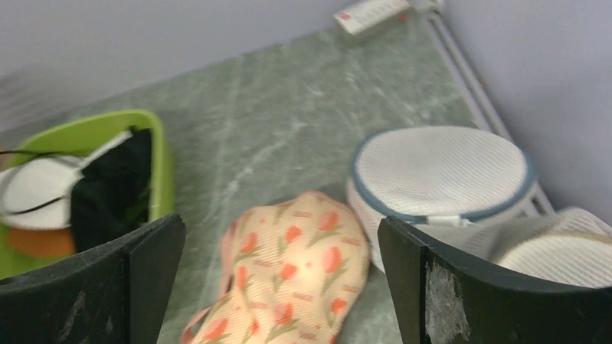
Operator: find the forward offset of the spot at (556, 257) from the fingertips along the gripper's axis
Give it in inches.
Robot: 1.9 inches.
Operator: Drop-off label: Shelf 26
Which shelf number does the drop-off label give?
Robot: Shelf 26
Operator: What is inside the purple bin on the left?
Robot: The bin is green, not purple; it holds a black item and other things
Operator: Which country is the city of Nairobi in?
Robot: Nairobi is in Kenya.
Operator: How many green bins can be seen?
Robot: There is one green bin.
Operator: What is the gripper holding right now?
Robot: Nothing, it's open
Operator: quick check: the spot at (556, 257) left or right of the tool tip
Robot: Right.
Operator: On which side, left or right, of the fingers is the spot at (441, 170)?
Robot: Right.
